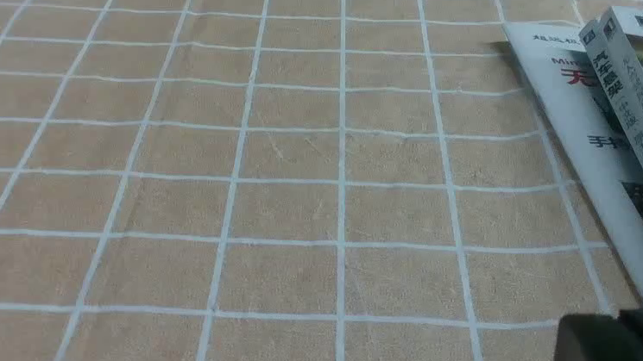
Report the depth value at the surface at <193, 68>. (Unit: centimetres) 46.0 centimetres.
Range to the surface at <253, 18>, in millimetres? 511 millimetres.
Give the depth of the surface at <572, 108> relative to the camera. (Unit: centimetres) 41.8 centimetres.
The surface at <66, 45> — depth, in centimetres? 48.0 centimetres.
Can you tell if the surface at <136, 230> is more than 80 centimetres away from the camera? No.
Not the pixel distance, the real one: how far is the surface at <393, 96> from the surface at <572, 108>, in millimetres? 97 millimetres.
